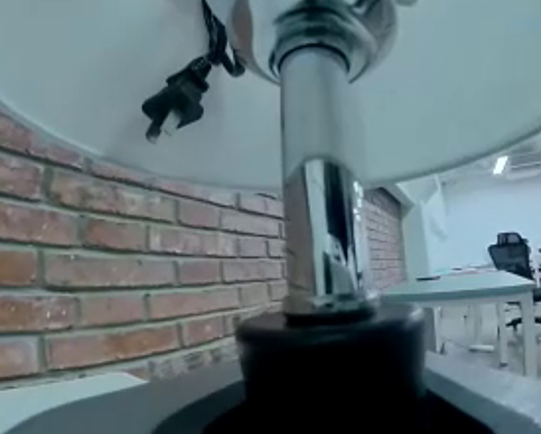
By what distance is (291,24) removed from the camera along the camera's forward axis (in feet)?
0.274

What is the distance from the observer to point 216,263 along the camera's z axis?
684mm

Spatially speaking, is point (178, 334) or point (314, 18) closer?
point (314, 18)

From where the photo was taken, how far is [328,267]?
69 millimetres

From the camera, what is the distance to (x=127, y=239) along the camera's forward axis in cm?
52.1

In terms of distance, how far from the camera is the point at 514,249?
2690 millimetres

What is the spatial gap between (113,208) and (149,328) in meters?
0.215

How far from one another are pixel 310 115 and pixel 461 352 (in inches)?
121.02

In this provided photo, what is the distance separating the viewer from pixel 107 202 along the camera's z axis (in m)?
0.499

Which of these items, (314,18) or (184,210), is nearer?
(314,18)

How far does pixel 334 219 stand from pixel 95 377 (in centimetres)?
51.0

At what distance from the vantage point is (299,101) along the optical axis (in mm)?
81

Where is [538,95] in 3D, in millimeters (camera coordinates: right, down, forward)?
(120, -57, 95)

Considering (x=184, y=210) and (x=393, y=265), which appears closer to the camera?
(x=184, y=210)

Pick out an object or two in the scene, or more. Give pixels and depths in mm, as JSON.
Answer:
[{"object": "chrome stem", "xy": [316, 166], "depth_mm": 75}]

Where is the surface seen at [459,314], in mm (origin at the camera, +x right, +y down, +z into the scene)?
(2472, 1382, 3386)

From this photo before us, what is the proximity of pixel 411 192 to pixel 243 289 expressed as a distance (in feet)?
6.887

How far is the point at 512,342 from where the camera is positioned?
216.0cm
